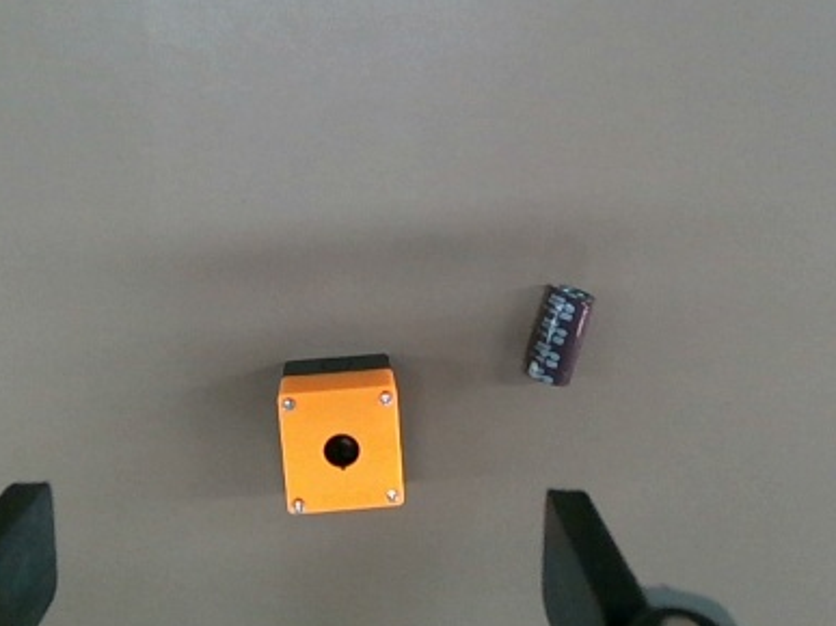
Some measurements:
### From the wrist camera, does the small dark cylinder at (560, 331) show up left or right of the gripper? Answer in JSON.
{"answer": "right"}

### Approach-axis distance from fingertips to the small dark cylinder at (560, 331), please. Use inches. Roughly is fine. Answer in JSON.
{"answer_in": 15}

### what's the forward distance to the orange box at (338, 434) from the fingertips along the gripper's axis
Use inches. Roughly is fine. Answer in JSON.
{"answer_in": 13}

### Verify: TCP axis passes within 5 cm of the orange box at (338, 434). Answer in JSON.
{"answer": false}

